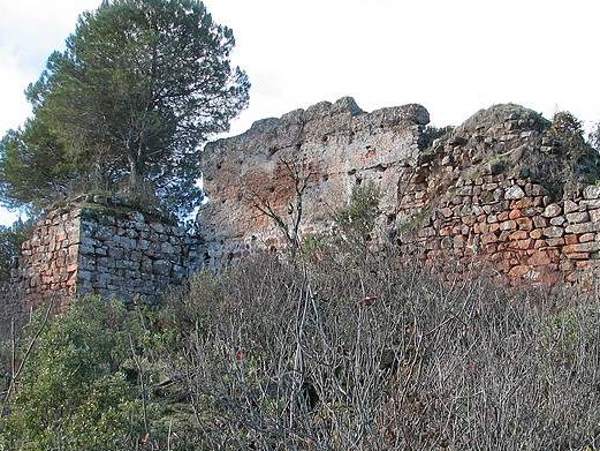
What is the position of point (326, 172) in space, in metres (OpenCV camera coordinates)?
(0.41, -0.81, 10.53)

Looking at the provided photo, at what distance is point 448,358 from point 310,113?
802 centimetres

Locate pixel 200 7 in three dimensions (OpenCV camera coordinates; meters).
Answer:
(-2.19, -4.84, 15.66)

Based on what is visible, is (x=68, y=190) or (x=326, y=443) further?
(x=68, y=190)

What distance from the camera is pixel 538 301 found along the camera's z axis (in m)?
6.27

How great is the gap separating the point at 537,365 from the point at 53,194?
13622 millimetres

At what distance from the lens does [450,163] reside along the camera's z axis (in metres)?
8.90

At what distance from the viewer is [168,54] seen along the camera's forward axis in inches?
565

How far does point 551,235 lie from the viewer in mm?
7256

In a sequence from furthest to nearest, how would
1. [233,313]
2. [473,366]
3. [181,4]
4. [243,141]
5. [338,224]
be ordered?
[181,4] → [243,141] → [338,224] → [233,313] → [473,366]

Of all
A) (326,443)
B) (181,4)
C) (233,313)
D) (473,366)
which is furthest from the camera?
(181,4)

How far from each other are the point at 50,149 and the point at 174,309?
9.33 meters

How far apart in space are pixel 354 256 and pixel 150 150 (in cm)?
852

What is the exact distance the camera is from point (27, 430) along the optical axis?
3860 mm

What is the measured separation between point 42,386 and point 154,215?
683 centimetres

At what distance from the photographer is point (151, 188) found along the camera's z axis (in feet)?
36.8

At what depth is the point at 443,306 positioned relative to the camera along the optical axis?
174 inches

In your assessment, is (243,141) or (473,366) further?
(243,141)

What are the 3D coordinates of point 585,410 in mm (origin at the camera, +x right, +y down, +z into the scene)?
(1389, 895, 3251)

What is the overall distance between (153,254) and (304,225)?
7.57ft

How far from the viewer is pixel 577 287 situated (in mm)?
6313

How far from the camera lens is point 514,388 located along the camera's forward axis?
8.99 feet

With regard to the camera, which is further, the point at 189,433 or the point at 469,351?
the point at 189,433
